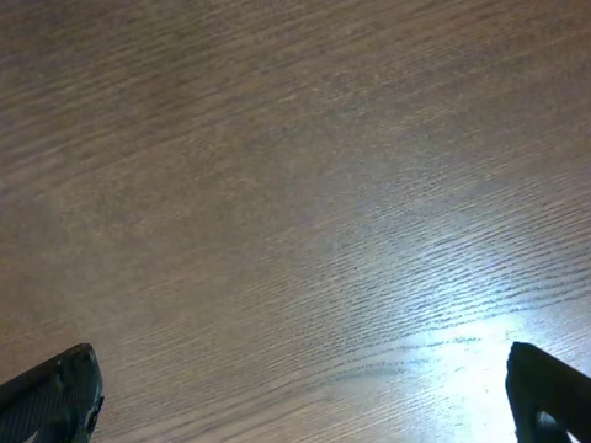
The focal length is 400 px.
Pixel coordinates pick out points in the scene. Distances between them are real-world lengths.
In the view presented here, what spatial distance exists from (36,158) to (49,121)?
0.019 metres

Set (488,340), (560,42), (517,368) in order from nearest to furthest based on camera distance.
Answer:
1. (517,368)
2. (560,42)
3. (488,340)

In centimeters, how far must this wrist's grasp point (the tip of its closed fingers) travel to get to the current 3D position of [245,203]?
12.0

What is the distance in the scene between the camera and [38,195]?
192 millimetres

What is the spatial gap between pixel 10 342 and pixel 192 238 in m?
0.111

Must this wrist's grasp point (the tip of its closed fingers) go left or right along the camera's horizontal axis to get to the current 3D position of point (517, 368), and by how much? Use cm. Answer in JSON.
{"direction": "right", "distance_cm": 5.1}

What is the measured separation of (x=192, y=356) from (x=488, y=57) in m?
0.222

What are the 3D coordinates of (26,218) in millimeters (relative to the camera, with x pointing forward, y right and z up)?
(193, -132, 2)

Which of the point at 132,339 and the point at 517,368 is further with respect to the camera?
the point at 132,339

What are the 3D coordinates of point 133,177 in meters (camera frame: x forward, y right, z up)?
(0.195, -0.079, 0.021)

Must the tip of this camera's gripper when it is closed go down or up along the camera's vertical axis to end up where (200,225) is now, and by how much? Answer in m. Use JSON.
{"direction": "up", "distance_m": 0.032}

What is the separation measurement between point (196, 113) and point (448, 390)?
21.8cm

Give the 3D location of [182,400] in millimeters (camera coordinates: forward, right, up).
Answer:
(226, -64, -102)

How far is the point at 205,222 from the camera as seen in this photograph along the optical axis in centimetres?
20.4

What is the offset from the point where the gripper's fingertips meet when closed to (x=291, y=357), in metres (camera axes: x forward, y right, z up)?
(0.132, -0.002, -0.043)

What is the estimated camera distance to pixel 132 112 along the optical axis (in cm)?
18.8

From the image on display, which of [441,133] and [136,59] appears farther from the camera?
[441,133]

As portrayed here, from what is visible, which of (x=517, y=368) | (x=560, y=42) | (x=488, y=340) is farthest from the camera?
(x=488, y=340)

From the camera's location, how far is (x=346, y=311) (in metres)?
0.225

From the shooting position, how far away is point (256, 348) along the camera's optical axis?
224 millimetres

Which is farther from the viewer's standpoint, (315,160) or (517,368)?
(315,160)

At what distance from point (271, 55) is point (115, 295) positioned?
145mm

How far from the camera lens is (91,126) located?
0.187 m

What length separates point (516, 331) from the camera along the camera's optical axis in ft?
0.791

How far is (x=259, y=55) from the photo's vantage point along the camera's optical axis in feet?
0.620

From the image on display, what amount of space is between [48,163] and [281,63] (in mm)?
121

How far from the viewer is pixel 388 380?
23.8cm
